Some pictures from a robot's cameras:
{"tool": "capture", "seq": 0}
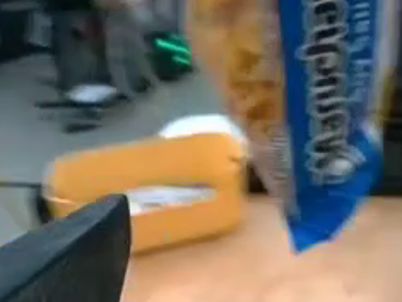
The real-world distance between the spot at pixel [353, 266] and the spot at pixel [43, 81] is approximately 538.2cm.
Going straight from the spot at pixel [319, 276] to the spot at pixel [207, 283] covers 10.3cm.
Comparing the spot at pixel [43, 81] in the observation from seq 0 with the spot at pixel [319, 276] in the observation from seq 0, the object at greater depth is the spot at pixel [43, 81] in the observation from seq 0.
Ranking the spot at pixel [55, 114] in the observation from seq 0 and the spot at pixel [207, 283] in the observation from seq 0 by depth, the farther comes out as the spot at pixel [55, 114] in the observation from seq 0.
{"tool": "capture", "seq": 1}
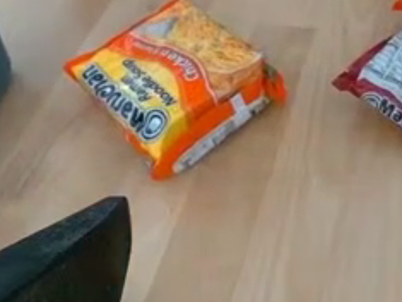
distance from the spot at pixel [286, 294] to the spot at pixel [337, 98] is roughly 14.0cm
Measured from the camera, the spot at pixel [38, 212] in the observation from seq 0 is 71.7cm away.
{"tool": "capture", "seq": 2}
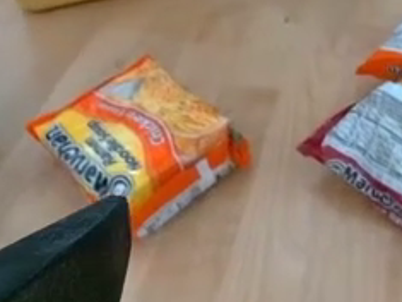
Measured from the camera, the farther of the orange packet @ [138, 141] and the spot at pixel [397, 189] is the orange packet @ [138, 141].
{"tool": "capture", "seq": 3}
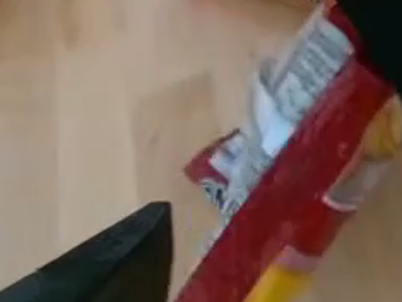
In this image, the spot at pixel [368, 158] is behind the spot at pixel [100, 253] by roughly 5.1cm.
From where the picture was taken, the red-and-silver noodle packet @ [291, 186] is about 13.2cm away.
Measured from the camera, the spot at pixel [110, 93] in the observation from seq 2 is 41.3cm away.
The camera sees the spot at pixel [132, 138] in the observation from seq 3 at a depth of 28.7cm.
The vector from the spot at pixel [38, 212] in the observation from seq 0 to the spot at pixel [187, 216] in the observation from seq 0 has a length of 22.9cm.
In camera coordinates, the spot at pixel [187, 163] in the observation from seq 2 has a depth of 34.6cm.
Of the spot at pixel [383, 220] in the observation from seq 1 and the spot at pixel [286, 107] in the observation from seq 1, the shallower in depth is the spot at pixel [383, 220] in the observation from seq 1.
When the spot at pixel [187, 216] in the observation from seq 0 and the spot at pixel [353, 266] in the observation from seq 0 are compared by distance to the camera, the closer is the spot at pixel [353, 266] in the observation from seq 0.
